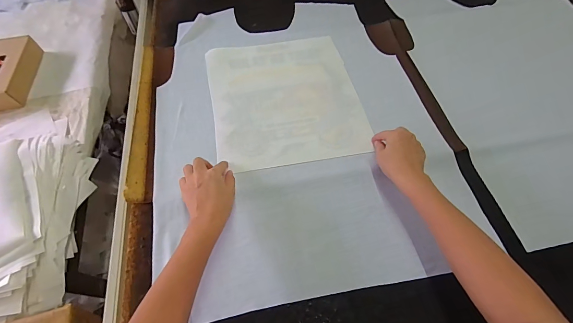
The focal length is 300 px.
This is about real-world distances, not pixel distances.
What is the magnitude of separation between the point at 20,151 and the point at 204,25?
0.559 metres

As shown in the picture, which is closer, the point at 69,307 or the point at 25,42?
the point at 69,307

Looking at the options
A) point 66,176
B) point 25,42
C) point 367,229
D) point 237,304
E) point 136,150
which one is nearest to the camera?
point 237,304

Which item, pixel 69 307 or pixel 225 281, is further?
pixel 69 307

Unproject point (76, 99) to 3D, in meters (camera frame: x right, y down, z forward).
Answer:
(-0.672, -0.198, 0.961)

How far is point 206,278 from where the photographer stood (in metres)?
0.460

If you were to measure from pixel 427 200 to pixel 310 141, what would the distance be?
246 mm

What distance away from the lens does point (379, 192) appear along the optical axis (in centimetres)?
53.9

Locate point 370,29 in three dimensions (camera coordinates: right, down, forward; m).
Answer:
(0.220, -0.345, 0.784)

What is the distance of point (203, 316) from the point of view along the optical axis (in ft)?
1.418

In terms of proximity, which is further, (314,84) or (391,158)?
(314,84)

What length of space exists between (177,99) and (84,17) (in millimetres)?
866

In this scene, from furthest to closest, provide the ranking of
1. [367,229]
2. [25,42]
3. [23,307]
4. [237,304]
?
[25,42] → [23,307] → [367,229] → [237,304]

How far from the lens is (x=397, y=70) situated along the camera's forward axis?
697 mm

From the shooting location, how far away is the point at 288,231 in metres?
0.492

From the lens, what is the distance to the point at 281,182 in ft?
1.774

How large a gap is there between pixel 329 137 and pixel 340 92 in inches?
5.01

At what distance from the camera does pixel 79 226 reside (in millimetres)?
760

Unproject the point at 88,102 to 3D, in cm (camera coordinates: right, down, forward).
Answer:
(-62.7, -18.8, 95.3)

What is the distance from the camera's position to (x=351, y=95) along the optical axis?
655 millimetres

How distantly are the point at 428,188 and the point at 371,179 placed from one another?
0.123 meters

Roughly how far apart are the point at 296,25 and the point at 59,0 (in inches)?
45.09

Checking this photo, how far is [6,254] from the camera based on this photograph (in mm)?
608
